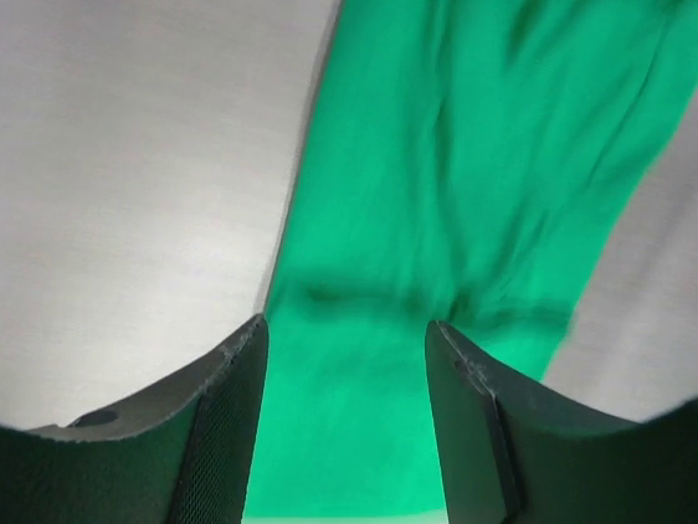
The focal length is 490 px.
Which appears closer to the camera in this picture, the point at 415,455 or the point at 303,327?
the point at 303,327

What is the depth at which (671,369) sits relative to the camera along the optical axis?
0.417m

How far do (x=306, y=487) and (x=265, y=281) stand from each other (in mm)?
168

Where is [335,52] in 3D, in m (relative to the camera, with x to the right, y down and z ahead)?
(-0.006, -0.103, 0.239)

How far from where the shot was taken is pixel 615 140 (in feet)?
0.992

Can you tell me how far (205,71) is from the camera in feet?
0.751

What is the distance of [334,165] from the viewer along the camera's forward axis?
0.260 metres

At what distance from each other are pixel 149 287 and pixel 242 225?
0.060 meters

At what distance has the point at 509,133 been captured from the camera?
0.279 m

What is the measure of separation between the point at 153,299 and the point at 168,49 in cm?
12.8

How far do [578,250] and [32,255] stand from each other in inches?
12.76

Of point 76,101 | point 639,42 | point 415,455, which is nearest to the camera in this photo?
point 76,101

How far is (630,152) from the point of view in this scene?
0.307m

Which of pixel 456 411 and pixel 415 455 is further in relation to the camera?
pixel 415 455

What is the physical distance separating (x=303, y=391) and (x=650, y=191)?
272 millimetres

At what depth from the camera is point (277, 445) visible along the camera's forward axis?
32.6 cm

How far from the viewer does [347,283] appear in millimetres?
290

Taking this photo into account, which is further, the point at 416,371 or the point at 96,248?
the point at 416,371

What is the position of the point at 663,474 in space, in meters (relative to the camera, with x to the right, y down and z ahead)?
(0.028, 0.019, 0.041)

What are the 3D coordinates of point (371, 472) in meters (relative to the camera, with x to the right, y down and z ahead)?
(0.017, 0.157, 0.361)

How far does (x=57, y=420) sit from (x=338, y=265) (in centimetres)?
18.4

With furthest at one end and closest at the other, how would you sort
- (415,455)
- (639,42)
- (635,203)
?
(415,455) → (635,203) → (639,42)

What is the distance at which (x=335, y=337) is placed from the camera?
0.995ft
